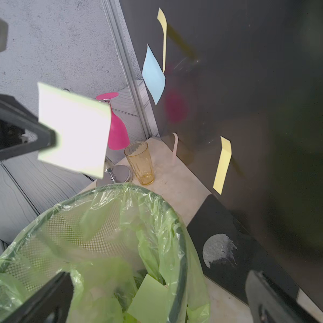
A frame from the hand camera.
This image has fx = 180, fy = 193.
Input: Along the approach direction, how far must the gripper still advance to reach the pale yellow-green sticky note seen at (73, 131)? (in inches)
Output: 4.6 in
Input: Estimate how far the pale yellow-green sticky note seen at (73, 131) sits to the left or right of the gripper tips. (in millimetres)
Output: 91 mm to the left
